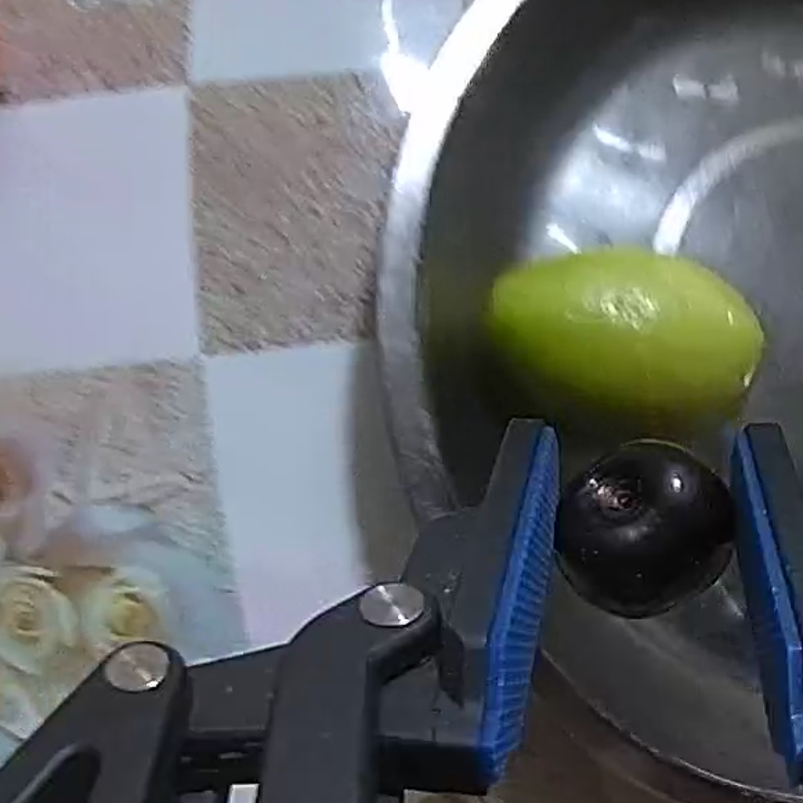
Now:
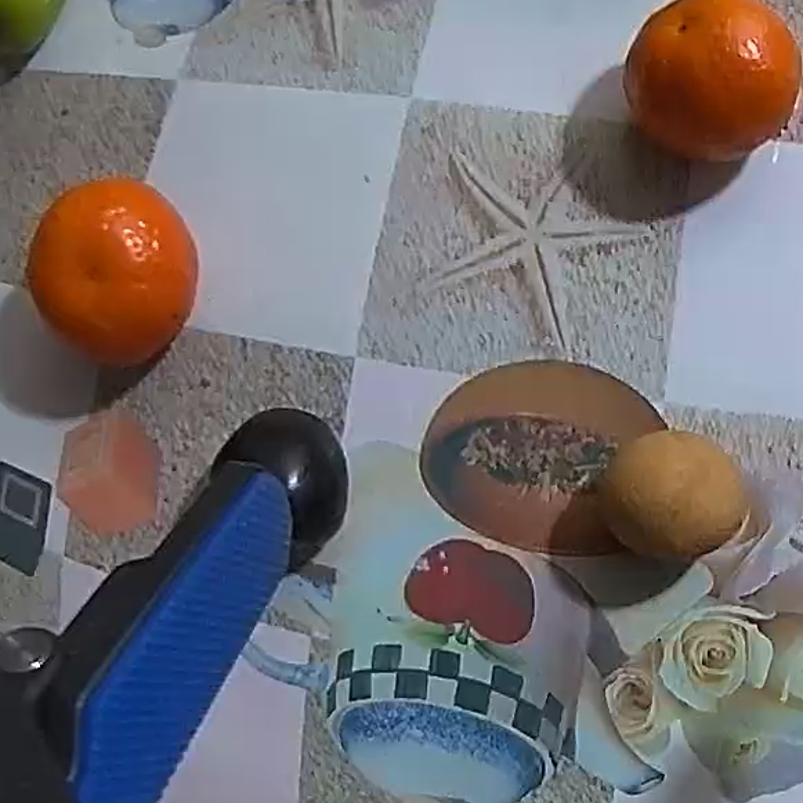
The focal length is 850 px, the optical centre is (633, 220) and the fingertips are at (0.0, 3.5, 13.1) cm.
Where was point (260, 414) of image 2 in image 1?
out of view
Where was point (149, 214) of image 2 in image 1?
out of view
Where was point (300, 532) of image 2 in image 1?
out of view
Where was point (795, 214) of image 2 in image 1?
[21, 173]
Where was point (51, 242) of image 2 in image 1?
out of view
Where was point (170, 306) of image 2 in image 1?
out of view
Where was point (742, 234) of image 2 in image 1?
out of view
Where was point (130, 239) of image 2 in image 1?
out of view
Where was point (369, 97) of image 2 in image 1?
out of view
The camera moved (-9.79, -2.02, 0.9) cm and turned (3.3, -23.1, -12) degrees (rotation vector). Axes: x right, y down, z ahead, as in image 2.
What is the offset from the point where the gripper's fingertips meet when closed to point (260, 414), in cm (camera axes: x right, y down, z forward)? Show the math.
Same point in image 1: out of view, so can't triangulate
Depth by eye: about 15.6 cm
Right of the camera: about -7.5 cm
Down from the camera: about 3.9 cm
Offset = (right, down, depth) - fingertips = (-7.5, 3.9, 15.6) - (0.0, 3.5, 13.1) = (-7.5, 0.4, 2.5) cm
Between the fingers? no
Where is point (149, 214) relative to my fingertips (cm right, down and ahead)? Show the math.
Same point in image 1: out of view, so can't triangulate
Depth by eye: about 15.7 cm
Right of the camera: about -10.1 cm
Down from the camera: about -0.1 cm
Offset = (right, down, depth) - fingertips = (-10.1, -0.1, 15.7) - (0.0, 3.5, 13.1) = (-10.1, -3.6, 2.6) cm
Between the fingers? no
